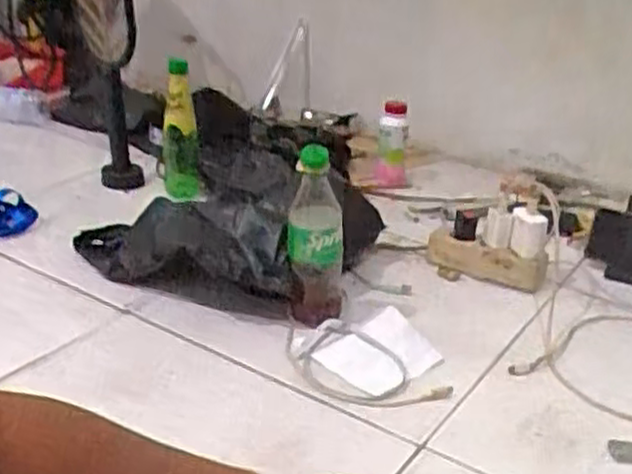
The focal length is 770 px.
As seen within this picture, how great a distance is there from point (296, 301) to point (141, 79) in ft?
2.801

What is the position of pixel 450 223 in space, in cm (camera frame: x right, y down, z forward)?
(19.9, -2.0, 113.1)

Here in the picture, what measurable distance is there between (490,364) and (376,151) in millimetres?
584

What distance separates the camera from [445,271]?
1020mm

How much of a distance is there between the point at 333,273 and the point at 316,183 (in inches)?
4.04

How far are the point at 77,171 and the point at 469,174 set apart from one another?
26.07 inches

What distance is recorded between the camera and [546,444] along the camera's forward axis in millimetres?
734

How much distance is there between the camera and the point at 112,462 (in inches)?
17.17

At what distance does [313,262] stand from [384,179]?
0.510 m

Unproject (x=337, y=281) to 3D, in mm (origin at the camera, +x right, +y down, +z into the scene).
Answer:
(24, 49, 839)

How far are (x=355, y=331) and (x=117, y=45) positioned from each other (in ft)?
1.826

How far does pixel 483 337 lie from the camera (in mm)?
884

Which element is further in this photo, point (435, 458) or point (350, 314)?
point (350, 314)

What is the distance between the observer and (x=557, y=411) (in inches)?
30.70

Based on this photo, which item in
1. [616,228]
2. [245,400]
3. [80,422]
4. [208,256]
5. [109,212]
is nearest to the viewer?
[80,422]

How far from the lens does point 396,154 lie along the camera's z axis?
1277 millimetres

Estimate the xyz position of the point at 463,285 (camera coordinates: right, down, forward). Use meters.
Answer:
(0.192, 0.063, 0.999)

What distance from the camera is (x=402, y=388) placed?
787 millimetres

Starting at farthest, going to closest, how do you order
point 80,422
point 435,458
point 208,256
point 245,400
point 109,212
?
point 109,212, point 208,256, point 245,400, point 435,458, point 80,422

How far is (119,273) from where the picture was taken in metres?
0.984

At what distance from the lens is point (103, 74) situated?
138.8 centimetres

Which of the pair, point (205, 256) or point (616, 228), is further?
point (616, 228)
